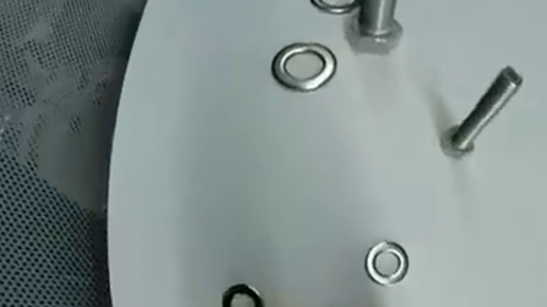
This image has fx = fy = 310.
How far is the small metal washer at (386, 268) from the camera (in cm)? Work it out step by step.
Physical span ≈ 2.0 cm
Opposite edges: (386, 241), (386, 284)
Span in pixels = 284 - 241 = 43 px
Distance from the camera = focal length * physical span / span in pixels = 310 * 2.0 / 43 = 14.4 cm
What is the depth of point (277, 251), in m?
0.136
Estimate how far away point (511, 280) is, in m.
0.127
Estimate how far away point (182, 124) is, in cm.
15.7
